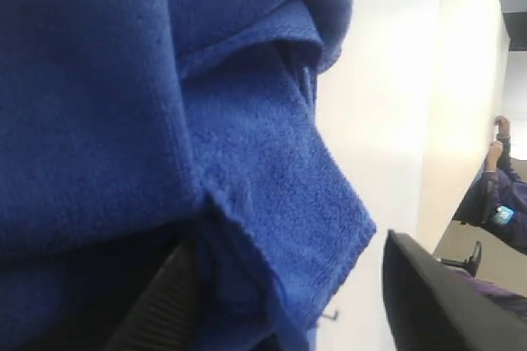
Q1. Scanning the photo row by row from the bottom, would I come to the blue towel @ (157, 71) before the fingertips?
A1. no

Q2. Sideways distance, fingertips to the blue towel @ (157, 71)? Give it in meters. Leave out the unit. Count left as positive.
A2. +0.028

